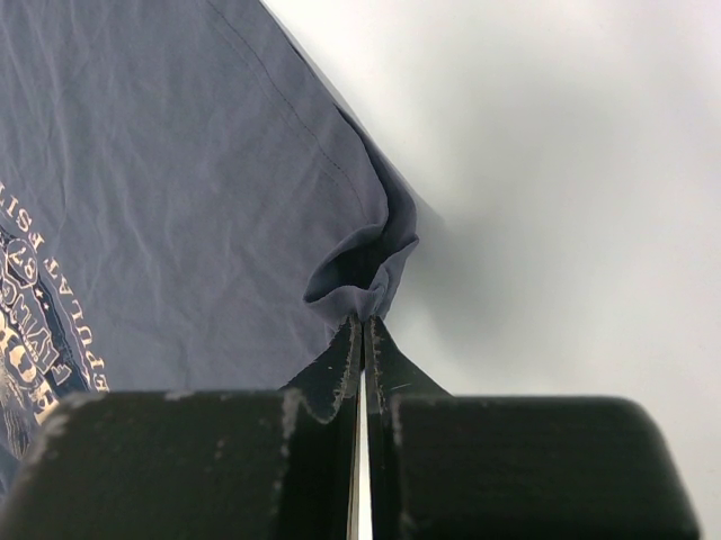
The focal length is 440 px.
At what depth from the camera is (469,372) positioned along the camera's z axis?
0.183m

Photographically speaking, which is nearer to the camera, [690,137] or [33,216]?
[690,137]

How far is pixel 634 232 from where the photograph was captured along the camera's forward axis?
0.145 m

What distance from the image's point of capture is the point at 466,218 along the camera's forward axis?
0.170 m

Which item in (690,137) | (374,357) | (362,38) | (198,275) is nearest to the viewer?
(374,357)

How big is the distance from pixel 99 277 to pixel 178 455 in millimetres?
313

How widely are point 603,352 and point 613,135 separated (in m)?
0.079

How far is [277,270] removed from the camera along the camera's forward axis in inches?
8.70

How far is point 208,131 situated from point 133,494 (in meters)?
0.233

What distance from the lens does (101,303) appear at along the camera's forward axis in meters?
0.296

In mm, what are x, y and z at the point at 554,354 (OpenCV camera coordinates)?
(77, 31, 164)

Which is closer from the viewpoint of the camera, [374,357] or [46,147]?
[374,357]

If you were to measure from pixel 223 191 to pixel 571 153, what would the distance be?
0.174 meters

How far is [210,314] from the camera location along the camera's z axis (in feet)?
0.819

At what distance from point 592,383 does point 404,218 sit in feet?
0.327

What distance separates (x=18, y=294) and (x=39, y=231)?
0.222ft

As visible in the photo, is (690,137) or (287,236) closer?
(690,137)

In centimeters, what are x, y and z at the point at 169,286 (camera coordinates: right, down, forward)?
(-12.1, 0.7, 26.3)

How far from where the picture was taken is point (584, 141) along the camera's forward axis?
14.6 centimetres

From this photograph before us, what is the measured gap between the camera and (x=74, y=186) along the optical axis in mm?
292

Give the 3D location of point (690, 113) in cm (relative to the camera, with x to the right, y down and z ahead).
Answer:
(10.7, -5.3, 13.0)

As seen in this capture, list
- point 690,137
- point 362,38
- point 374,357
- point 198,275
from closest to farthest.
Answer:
point 374,357 → point 690,137 → point 362,38 → point 198,275

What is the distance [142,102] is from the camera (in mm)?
251
